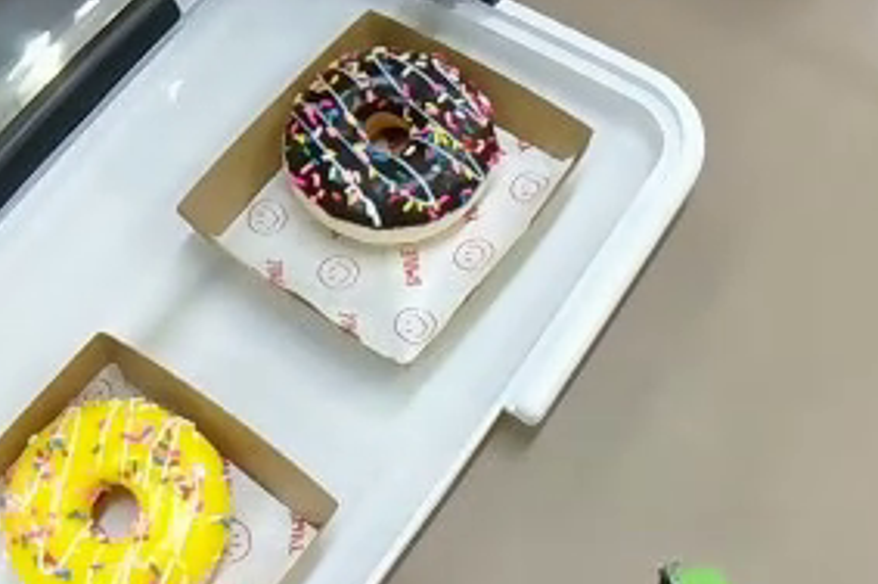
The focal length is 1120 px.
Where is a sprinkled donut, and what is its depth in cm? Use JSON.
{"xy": [389, 141], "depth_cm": 51.2}
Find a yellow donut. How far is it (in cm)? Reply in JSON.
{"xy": [97, 582], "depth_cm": 41.5}
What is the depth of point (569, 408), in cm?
46.7
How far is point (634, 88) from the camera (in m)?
0.51
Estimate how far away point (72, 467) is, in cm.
43.3
